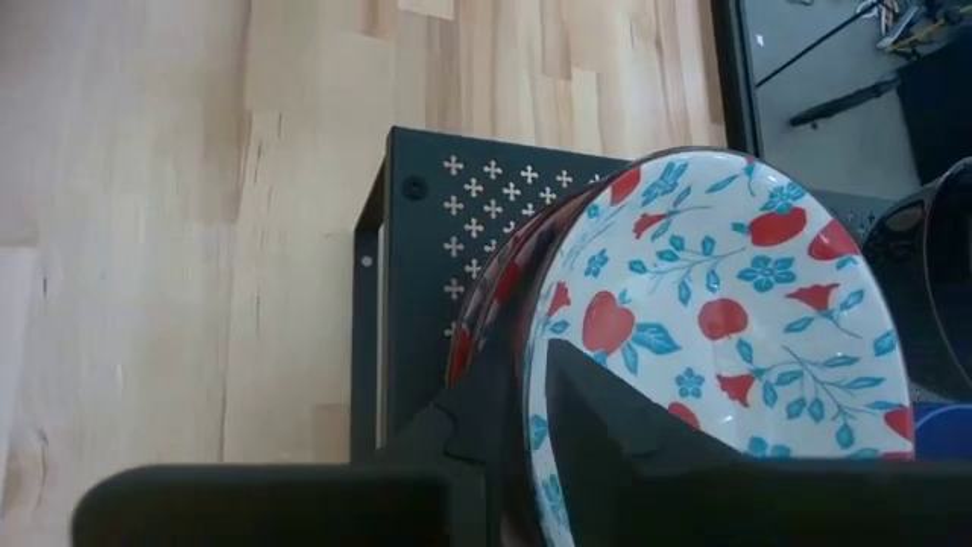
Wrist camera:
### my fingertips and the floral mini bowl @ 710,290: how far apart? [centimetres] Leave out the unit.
7.1

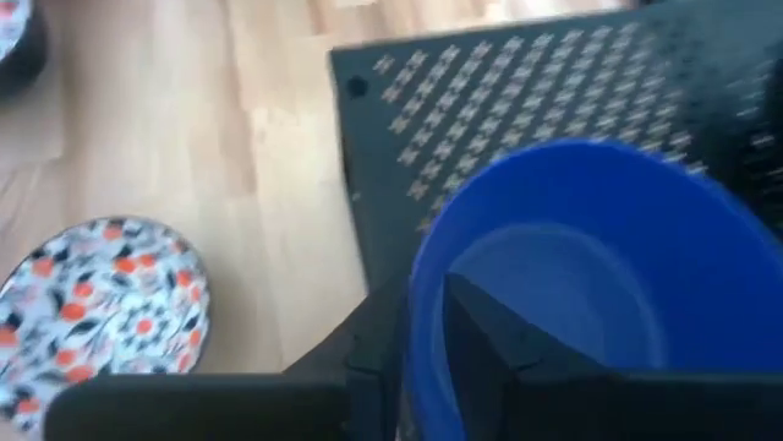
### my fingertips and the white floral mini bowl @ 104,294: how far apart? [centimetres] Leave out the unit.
25.0

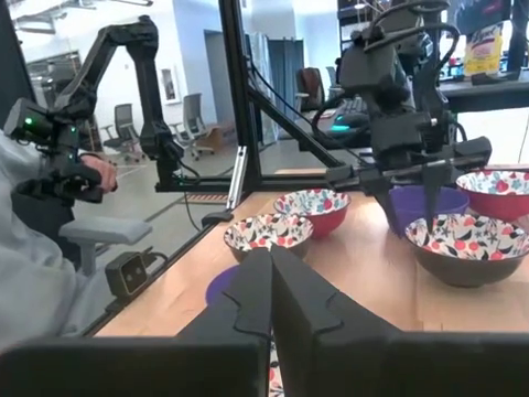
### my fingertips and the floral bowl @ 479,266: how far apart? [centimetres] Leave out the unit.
34.1

